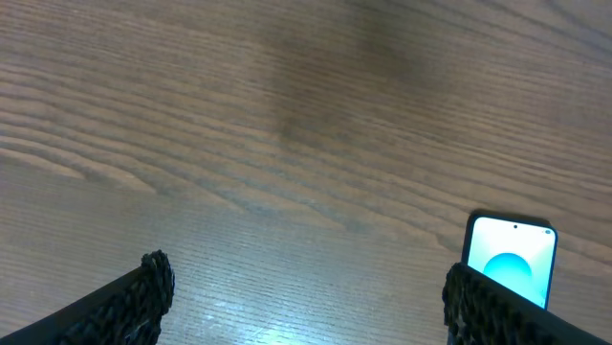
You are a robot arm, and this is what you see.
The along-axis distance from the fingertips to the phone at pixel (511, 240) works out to fourteen centimetres.
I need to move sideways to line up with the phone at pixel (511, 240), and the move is seventeen centimetres to the right.
